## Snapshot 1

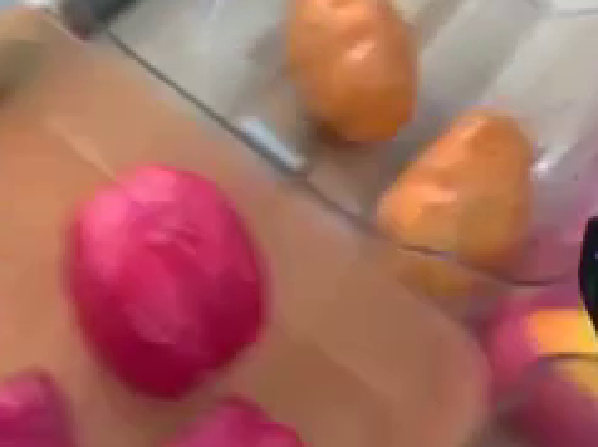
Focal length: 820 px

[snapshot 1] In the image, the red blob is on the left.
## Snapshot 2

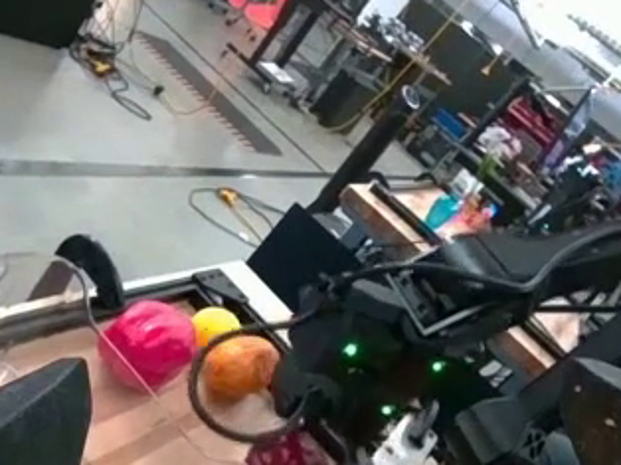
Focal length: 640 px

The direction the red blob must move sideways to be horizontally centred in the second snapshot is right.
